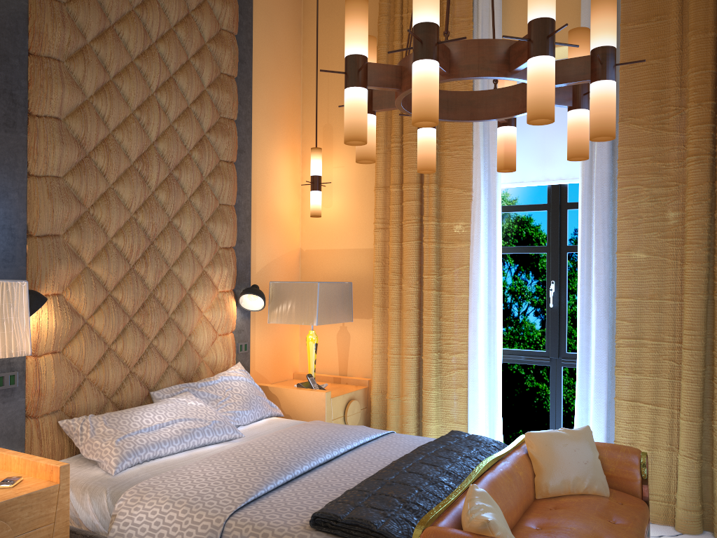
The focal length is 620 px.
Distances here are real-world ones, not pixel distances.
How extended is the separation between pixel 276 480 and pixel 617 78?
3148 mm

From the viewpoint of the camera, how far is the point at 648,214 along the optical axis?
12.2 feet

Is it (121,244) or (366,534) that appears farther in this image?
(121,244)

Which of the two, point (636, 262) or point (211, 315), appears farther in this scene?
point (211, 315)

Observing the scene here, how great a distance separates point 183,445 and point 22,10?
2.26m

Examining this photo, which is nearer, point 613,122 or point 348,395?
point 613,122

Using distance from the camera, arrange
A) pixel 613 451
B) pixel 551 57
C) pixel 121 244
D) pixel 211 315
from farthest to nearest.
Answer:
pixel 211 315 → pixel 121 244 → pixel 613 451 → pixel 551 57

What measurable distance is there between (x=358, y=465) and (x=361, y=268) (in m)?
2.13

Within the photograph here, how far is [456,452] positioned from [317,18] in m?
3.46

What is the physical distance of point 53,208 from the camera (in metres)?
3.06

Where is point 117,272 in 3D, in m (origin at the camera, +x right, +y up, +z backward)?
(-1.32, 0.05, -3.40)

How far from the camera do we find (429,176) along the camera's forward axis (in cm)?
435

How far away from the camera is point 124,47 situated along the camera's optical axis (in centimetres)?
345

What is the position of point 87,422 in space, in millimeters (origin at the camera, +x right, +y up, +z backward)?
(-1353, -700, -3103)

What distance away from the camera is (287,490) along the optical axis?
264 centimetres

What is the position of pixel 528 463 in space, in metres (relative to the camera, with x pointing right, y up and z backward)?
(0.84, -0.90, -3.07)

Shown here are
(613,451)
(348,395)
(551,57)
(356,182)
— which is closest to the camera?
(551,57)

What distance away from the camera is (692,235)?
354cm

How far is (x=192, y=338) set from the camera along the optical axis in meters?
3.94

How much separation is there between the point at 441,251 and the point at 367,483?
2145 mm

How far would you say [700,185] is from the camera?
3516 millimetres

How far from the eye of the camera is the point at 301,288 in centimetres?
429

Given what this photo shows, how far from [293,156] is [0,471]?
3.18 m
